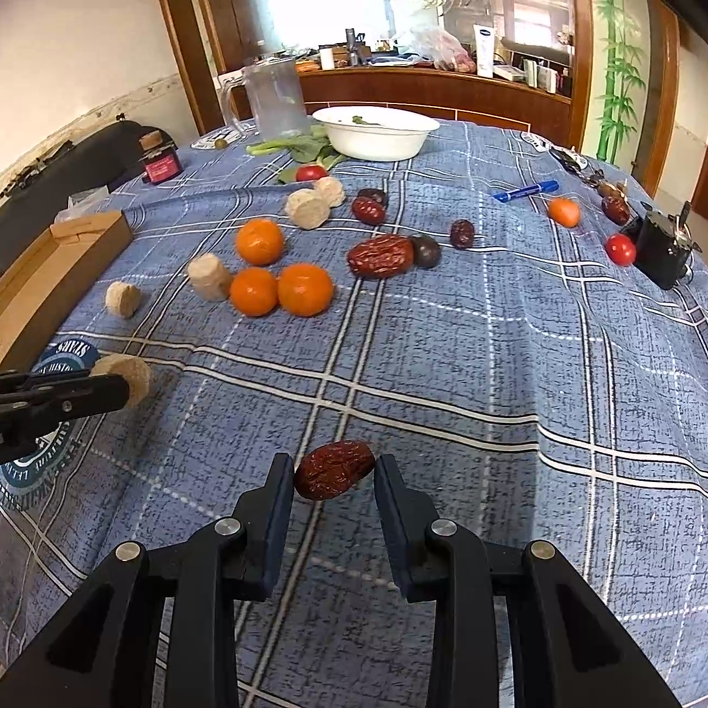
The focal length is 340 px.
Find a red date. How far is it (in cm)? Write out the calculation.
Location: (334, 470)
Opposite edges: (320, 446), (346, 492)
Size in the image = sqrt((346 - 320)^2 + (492 - 446)^2) = 53 px
Actual size: about 1.9 cm
Distance from the camera = focal length * actual size / size in the image = 340 * 1.9 / 53 = 12.2 cm
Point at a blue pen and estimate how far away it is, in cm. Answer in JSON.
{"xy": [526, 192], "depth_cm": 27.1}
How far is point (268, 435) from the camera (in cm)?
16.1
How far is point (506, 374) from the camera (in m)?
0.16
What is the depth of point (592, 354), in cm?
15.6
